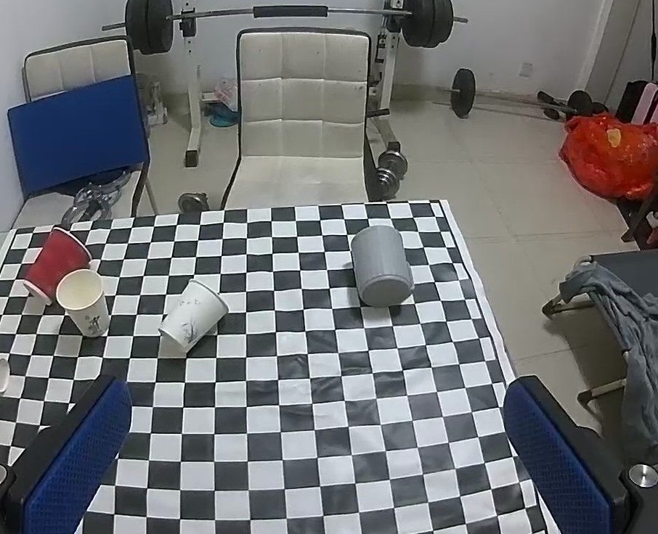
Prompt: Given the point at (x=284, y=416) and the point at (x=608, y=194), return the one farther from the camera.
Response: point at (x=608, y=194)

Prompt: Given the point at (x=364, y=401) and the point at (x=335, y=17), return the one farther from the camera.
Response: point at (x=335, y=17)

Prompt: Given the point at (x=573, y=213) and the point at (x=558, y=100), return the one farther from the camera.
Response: point at (x=558, y=100)

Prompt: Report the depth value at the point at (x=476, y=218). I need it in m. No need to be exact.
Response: 1.9

